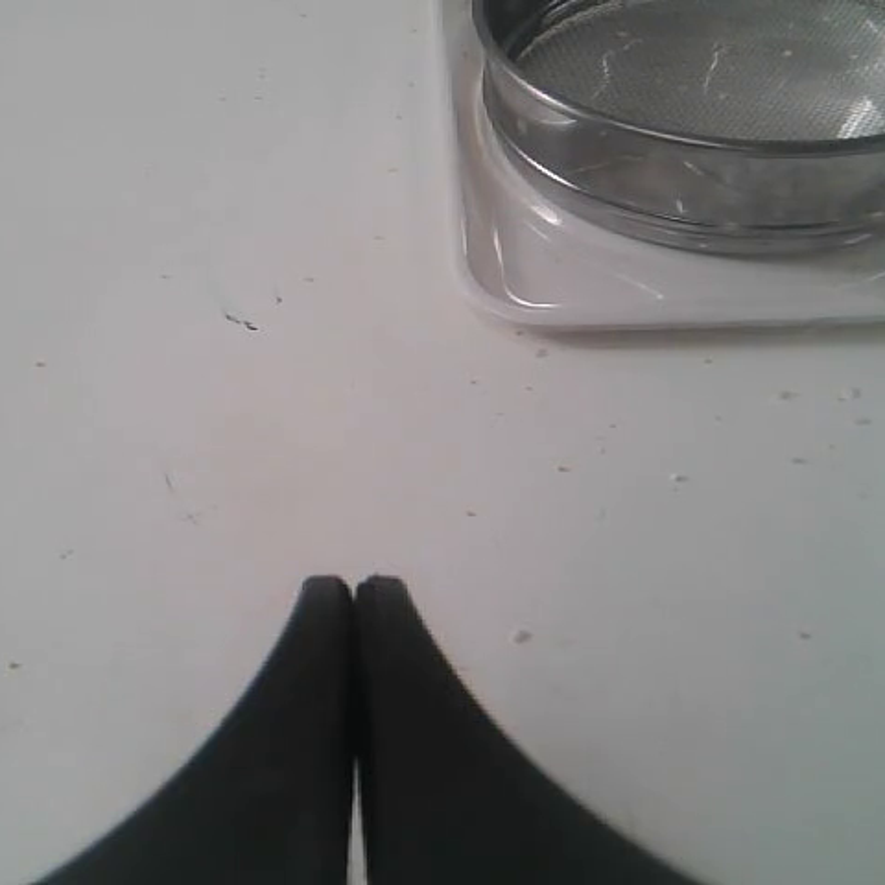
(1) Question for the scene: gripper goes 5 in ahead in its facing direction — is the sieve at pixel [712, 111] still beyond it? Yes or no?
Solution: Yes.
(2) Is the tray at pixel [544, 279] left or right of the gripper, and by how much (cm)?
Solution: Right 7.0 cm.
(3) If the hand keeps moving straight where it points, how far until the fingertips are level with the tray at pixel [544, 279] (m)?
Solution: 0.213 m.
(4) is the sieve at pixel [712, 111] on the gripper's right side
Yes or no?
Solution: Yes.
